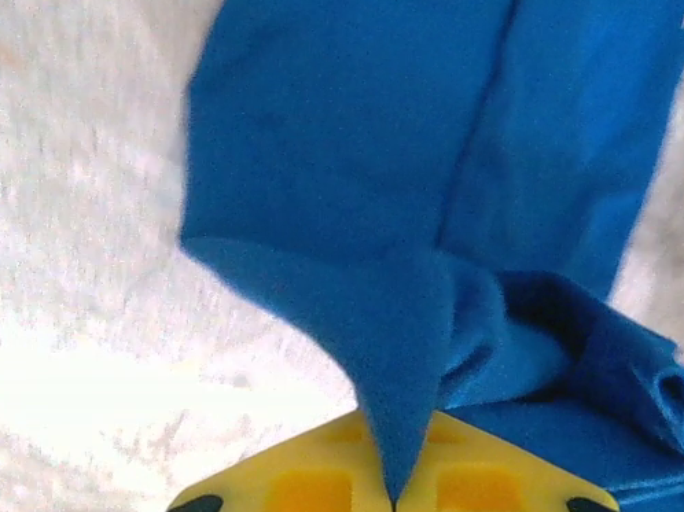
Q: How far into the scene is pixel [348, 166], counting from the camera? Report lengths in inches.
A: Approx. 7.8 inches
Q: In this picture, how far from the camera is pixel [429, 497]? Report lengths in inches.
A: Approx. 2.5 inches
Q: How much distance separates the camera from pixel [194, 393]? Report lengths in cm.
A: Approx. 19.5 centimeters
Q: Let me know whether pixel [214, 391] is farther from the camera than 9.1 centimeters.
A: Yes
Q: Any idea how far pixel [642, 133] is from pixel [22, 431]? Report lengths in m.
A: Approx. 0.285 meters
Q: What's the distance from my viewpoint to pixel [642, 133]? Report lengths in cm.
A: Approx. 25.5 centimeters
